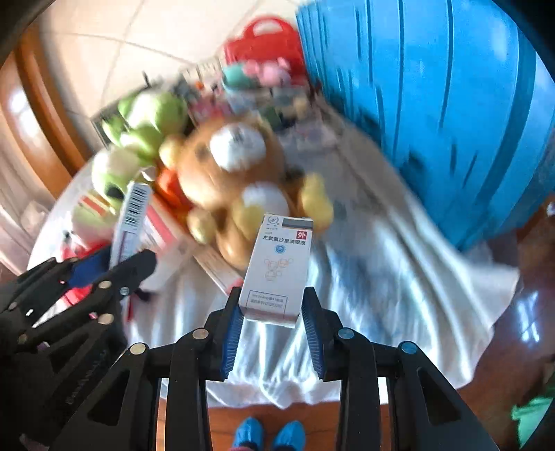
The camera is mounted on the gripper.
> How much farther away does the spot at pixel (136, 103) sit than the small white eye-drop box located at (278, 264) (meters)?
0.112
> What's the depth to the spot at pixel (246, 180) (meters)?
0.172
> Determine whether the spot at pixel (344, 212) or the spot at pixel (239, 215) is closer to the camera.
spot at pixel (239, 215)
> What's the depth to the spot at pixel (157, 77) (meters)?
0.555
> How far does the camera sit from the spot at pixel (288, 285) (meters)?
0.106
> The spot at pixel (171, 196) — depth (meters)?
0.245
